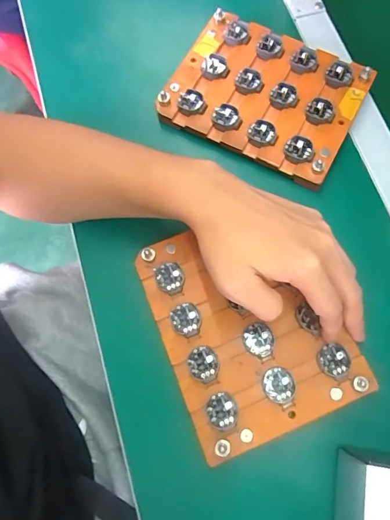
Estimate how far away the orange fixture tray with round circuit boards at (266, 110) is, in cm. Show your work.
Edges: (184, 57), (348, 131)
Actual span ≈ 18.3 cm
Apparent span = √((348 - 184)² + (131 - 57)²) = 180 px
Focal length ≈ 400 px
Depth = focal length · actual span / apparent span = 400 · 18.3 / 180 = 40.7 cm
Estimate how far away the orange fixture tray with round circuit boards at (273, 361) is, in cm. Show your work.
Edges: (186, 231), (280, 437)
Actual span ≈ 19.1 cm
Apparent span = √((280 - 186)² + (437 - 231)²) = 226 px
Depth = focal length · actual span / apparent span = 400 · 19.1 / 226 = 33.8 cm
